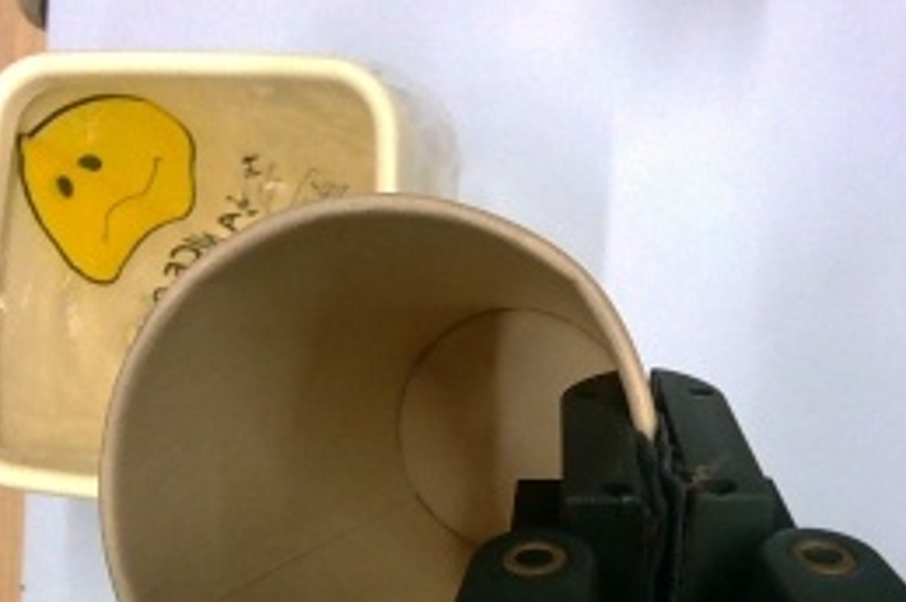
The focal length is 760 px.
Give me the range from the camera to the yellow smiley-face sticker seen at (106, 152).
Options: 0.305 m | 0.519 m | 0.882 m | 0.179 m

0.305 m

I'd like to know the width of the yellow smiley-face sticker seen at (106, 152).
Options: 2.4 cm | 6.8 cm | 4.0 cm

6.8 cm

